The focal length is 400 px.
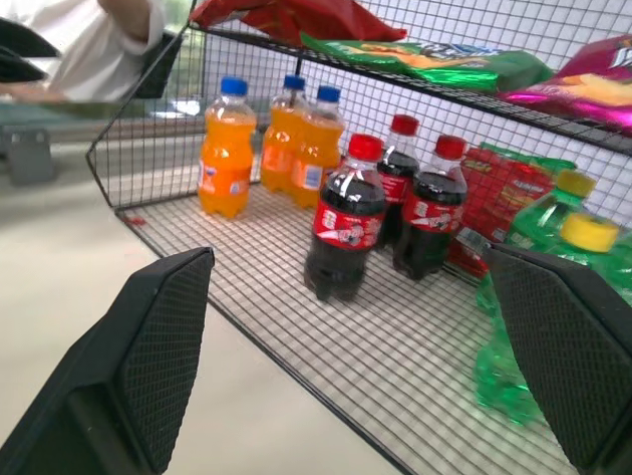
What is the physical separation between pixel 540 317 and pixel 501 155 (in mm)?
494

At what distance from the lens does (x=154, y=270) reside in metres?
0.08

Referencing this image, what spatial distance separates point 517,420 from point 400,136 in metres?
0.29

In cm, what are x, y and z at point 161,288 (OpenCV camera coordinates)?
(-2.8, 0.9, 7.2)

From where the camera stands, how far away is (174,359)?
7.4 centimetres

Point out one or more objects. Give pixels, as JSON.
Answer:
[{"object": "red bag", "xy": [286, 12]}]

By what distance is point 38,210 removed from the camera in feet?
1.39

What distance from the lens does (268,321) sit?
352 mm

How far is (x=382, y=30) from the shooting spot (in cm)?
42.5

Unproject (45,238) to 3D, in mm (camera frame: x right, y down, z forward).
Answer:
(-267, 1, 384)

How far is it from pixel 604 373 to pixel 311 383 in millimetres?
260

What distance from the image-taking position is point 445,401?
0.32 meters

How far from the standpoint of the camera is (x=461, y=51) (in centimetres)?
36.3

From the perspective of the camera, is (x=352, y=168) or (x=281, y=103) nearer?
(x=352, y=168)

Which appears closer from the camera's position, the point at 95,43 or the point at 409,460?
the point at 409,460

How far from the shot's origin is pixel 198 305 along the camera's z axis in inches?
3.51

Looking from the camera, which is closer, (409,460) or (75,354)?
(75,354)

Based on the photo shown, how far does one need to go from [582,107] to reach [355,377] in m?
0.24
